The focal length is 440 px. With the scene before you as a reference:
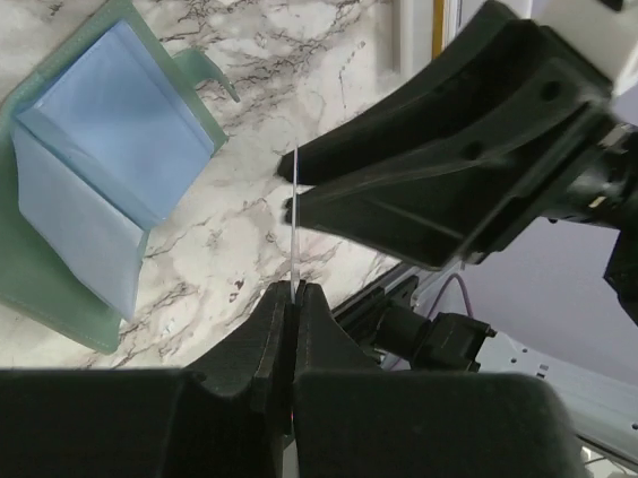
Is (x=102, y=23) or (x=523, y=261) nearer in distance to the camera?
(x=102, y=23)

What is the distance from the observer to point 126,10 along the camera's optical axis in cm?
22.2

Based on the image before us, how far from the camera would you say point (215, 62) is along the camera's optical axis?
27.5cm

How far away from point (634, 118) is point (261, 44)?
55.5cm

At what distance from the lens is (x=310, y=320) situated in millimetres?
105

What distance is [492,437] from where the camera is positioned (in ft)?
0.10

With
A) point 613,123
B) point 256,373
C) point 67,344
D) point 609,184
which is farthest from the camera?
point 67,344

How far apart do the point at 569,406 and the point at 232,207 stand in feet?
1.22

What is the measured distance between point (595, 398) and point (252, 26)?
447 mm

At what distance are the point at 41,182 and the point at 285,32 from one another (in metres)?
0.20

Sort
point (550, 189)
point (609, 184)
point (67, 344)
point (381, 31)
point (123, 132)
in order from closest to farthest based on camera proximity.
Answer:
point (550, 189) → point (609, 184) → point (123, 132) → point (67, 344) → point (381, 31)

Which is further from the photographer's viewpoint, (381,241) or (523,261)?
(523,261)

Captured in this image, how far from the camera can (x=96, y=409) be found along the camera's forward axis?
32 millimetres

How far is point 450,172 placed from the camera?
18.7 cm

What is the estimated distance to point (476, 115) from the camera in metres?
0.20

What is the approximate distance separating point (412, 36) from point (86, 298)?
337mm

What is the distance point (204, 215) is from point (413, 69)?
0.794 feet

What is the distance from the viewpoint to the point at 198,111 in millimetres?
270

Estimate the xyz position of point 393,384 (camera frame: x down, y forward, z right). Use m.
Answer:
(0.011, 0.033, 0.006)

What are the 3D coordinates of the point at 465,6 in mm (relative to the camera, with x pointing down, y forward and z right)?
(-272, 511, 171)

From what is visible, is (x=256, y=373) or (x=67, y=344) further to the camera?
(x=67, y=344)

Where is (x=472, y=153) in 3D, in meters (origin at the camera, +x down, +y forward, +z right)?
(-0.033, 0.171, 0.059)

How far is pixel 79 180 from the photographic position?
0.740 ft
